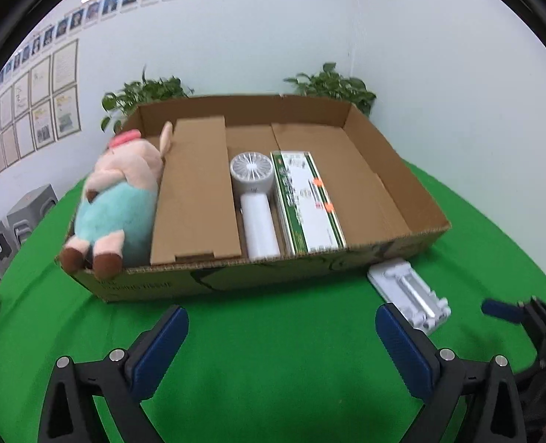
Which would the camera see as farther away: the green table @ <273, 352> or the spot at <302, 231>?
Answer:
spot at <302, 231>
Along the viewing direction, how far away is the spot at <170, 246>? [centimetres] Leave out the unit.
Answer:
17.6
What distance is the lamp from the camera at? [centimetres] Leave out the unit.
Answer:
Can't see any lamp.
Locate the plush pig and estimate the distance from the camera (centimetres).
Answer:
<115, 197>, 16.3 cm
